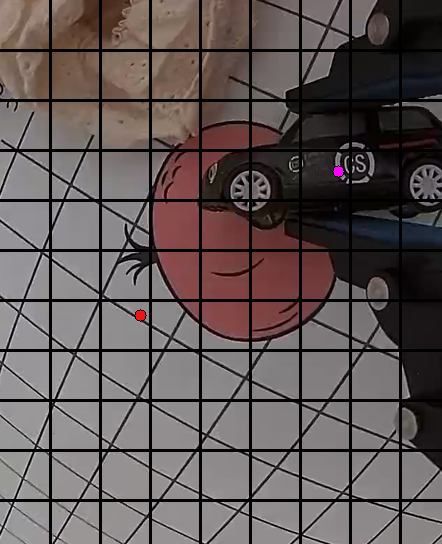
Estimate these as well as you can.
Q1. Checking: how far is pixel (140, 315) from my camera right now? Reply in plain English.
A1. About 14.7 centimeters from the camera.

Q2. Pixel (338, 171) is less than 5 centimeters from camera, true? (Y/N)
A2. N

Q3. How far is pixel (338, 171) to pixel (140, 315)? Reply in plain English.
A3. ~8.4 centimeters

